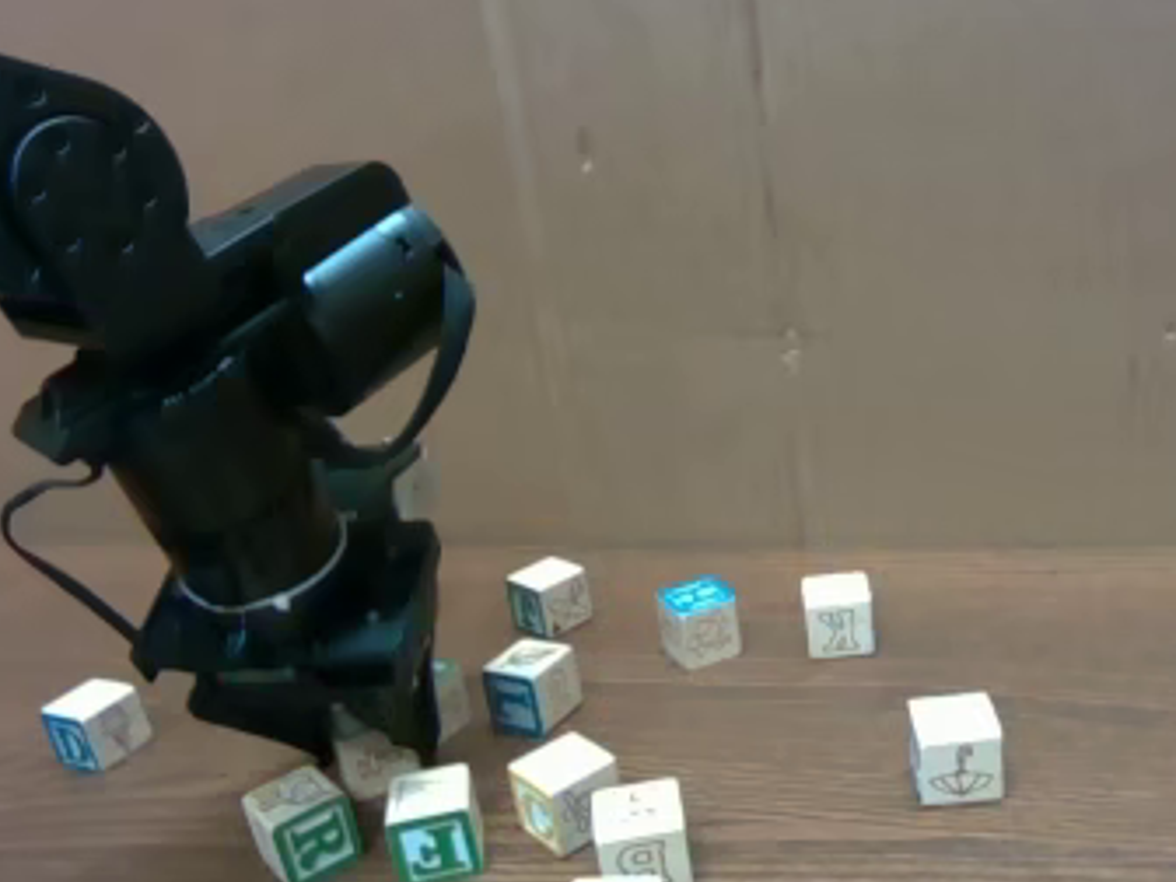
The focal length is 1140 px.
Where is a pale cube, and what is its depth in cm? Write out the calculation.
Position in the image: (950, 722)
Endpoints: (957, 694), (957, 803)
Span in the image = 803 - 694 = 109 px
True span: about 3.9 cm
Depth = focal length * true span / span in the image = 1140 * 3.9 / 109 = 40.8 cm
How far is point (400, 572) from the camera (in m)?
0.415
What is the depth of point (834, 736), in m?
0.466
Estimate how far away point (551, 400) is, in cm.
66.2
